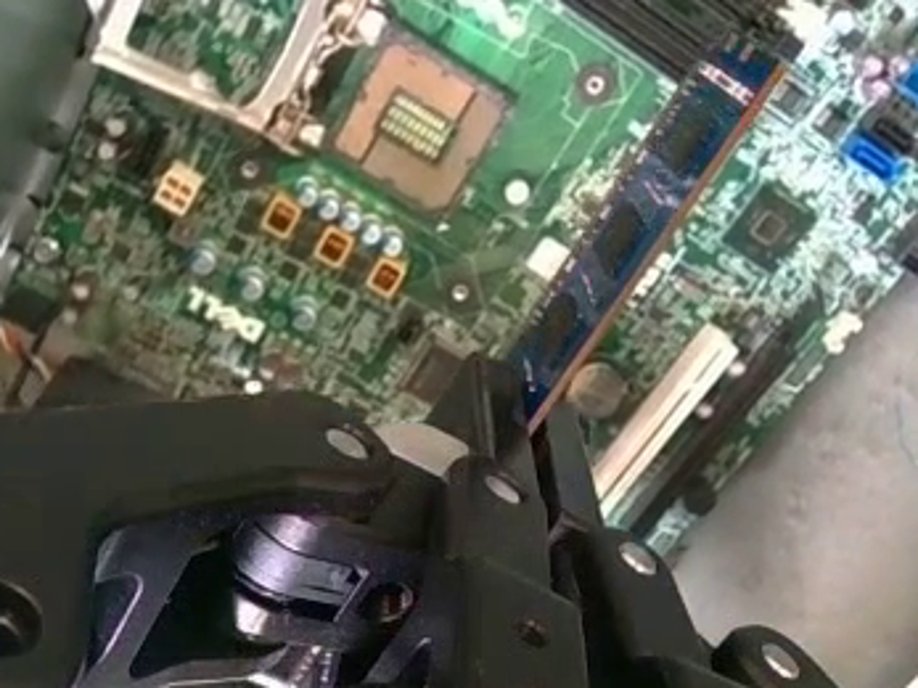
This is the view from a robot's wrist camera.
the processor chip at <421, 123> measured width (m): 0.040
straight-line distance the motherboard at <392, 54> to the processor chip at <421, 123> (m): 0.021
the processor chip at <421, 123> depth (m): 0.310
distance camera to the motherboard (m): 0.299
